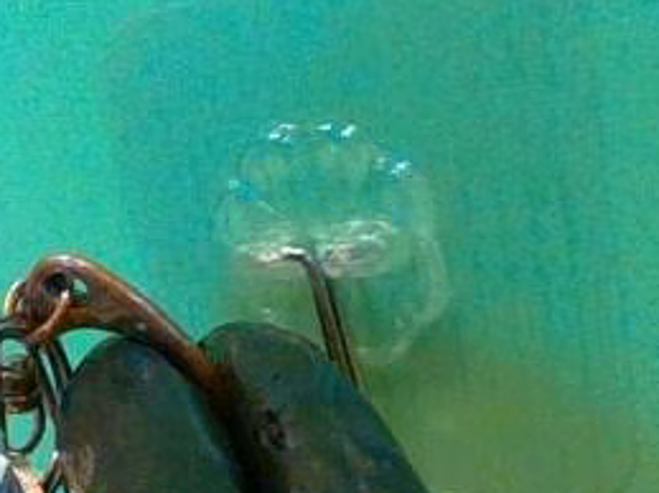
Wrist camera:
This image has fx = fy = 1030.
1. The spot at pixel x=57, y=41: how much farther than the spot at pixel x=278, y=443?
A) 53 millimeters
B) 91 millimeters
A) 53 millimeters
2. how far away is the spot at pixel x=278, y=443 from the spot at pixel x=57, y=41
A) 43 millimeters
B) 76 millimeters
B) 76 millimeters
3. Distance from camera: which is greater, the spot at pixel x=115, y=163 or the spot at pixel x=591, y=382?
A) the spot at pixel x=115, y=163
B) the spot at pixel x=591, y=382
A) the spot at pixel x=115, y=163
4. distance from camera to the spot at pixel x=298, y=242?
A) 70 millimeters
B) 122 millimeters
B) 122 millimeters
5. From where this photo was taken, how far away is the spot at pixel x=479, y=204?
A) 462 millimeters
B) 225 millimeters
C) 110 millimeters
C) 110 millimeters
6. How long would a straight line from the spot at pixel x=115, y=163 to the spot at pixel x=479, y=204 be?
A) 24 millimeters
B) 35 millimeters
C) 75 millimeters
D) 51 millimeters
D) 51 millimeters
